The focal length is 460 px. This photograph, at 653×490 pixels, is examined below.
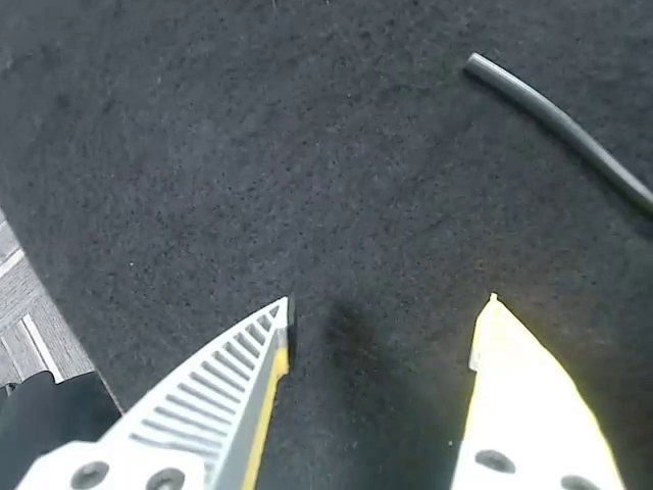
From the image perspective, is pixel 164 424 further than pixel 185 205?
No

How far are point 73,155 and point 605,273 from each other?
0.560ft

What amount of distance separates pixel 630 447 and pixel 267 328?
0.311ft

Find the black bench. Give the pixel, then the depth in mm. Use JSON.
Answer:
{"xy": [205, 153], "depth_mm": 151}

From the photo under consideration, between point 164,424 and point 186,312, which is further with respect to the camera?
point 186,312

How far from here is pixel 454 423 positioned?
0.128m

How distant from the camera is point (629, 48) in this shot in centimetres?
11.7

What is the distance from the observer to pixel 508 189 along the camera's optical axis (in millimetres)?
125

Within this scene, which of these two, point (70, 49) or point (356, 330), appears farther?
point (70, 49)

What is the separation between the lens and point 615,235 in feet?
0.384

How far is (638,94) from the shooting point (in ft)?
0.382

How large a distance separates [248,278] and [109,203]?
58mm

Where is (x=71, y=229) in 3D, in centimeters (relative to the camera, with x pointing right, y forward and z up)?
(-8.6, 16.5, 0.4)

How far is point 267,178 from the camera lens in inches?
5.68

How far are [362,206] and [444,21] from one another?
56mm

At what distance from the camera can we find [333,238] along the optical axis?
5.43 inches

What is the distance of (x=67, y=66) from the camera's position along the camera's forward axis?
0.551 feet

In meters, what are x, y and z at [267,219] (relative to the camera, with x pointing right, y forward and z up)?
(-0.015, 0.144, 0.006)
